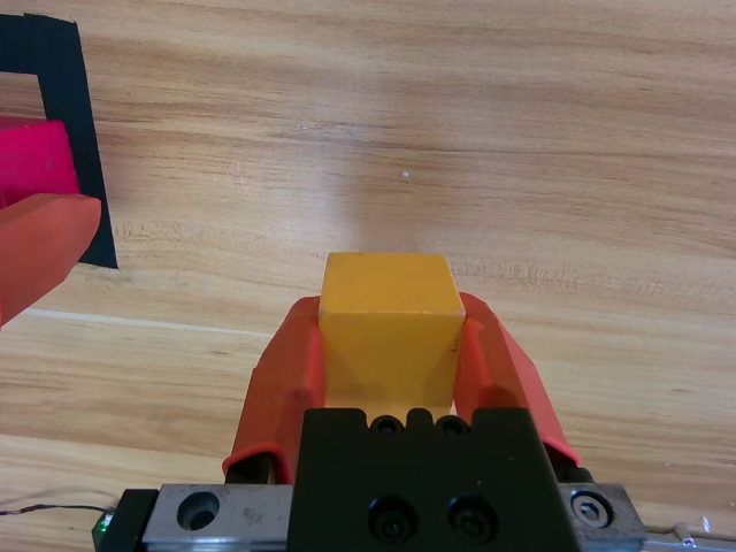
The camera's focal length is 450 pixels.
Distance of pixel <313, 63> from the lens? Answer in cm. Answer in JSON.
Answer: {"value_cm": 17.0}
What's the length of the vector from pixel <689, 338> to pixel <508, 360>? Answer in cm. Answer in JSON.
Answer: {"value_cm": 16.1}
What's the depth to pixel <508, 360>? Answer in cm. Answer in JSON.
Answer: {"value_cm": 10.9}
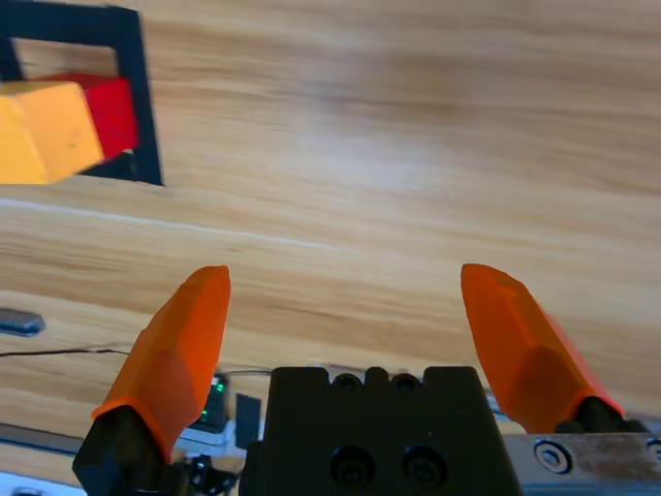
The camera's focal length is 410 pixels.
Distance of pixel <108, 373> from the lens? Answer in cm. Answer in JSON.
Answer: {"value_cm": 39.2}
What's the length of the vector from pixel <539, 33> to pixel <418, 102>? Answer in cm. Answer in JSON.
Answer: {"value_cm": 6.5}
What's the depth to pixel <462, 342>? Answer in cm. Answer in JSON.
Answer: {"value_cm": 30.8}
